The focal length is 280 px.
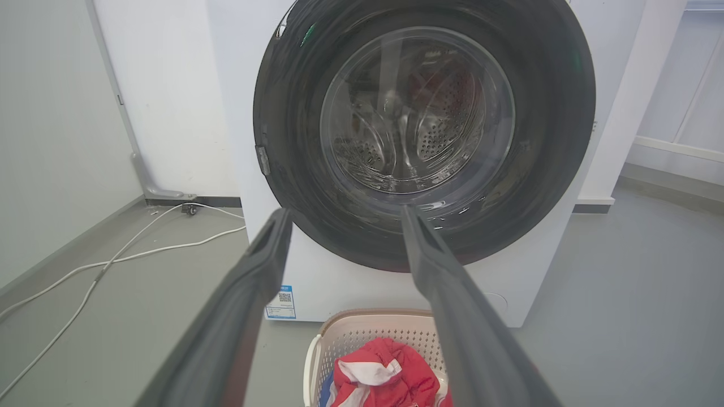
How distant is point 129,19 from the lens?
0.871m

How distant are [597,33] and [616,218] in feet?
3.614

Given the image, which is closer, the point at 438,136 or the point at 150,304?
the point at 438,136

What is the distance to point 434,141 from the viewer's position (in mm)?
494

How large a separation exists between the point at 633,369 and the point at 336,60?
87.5 centimetres

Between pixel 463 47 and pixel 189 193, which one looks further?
pixel 189 193

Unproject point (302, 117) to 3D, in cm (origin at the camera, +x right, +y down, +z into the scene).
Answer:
(-8.8, -11.9, 42.0)

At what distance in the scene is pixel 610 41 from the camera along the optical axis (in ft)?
1.192

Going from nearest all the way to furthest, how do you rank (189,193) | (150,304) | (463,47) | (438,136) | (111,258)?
(463,47), (438,136), (150,304), (111,258), (189,193)

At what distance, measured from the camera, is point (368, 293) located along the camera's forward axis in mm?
592

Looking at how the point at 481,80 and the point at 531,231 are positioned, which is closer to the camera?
the point at 481,80

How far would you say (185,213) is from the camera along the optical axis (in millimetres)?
1141

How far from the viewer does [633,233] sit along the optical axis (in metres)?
1.016

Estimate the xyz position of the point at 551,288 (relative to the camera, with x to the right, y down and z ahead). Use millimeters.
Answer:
(558, 271, 787)

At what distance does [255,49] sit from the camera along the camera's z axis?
389mm

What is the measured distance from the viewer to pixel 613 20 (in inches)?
13.87

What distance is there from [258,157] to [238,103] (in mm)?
87

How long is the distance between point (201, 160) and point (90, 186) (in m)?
0.359

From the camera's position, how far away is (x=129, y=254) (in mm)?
912

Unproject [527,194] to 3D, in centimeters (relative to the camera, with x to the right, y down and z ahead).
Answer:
(26.4, -0.1, 43.2)

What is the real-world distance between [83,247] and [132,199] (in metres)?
0.233

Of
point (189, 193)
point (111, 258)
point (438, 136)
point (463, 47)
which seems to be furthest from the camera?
point (189, 193)

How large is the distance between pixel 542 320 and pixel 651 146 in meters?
1.405
